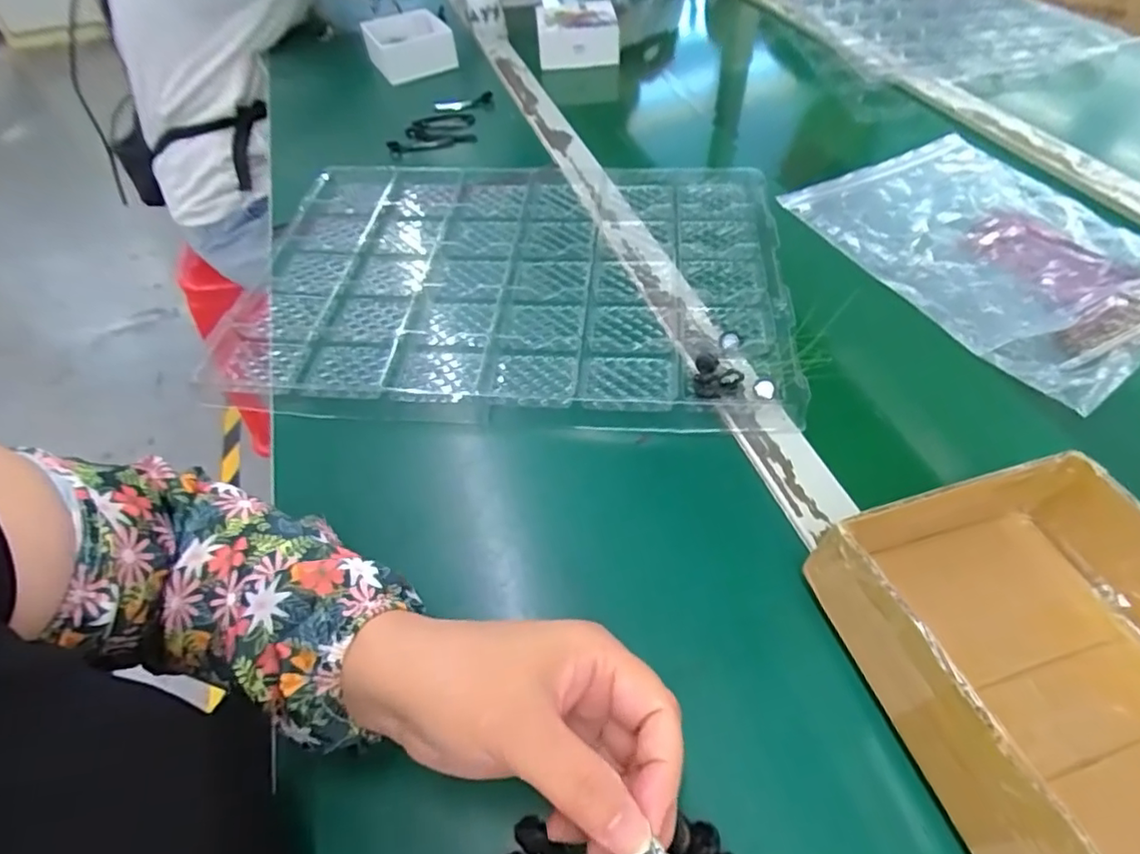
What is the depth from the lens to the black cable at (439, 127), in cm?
69.2
